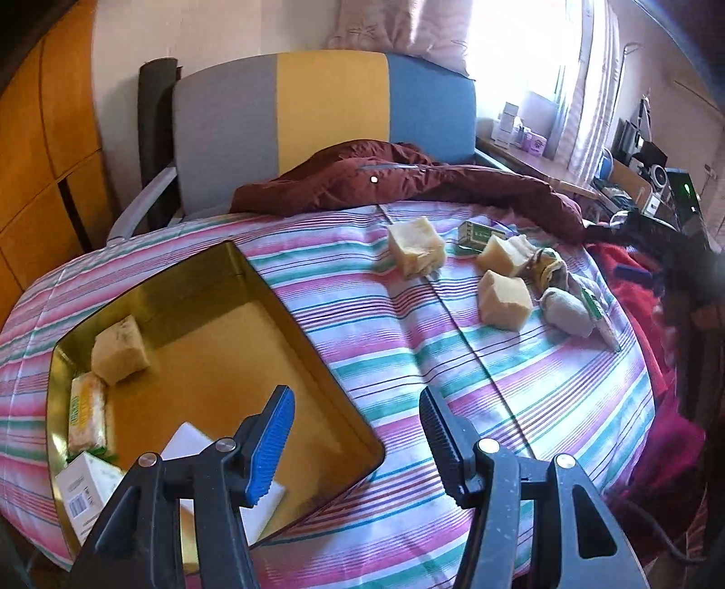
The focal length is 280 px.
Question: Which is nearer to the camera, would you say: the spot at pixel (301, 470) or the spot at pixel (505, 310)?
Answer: the spot at pixel (301, 470)

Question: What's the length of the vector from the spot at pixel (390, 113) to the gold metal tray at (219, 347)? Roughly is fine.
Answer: 93cm

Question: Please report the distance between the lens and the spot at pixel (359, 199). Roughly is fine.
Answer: 42cm

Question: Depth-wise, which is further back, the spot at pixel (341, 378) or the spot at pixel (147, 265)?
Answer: the spot at pixel (147, 265)

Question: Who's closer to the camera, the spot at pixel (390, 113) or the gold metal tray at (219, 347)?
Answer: the gold metal tray at (219, 347)

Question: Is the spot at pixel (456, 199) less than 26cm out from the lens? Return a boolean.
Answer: false

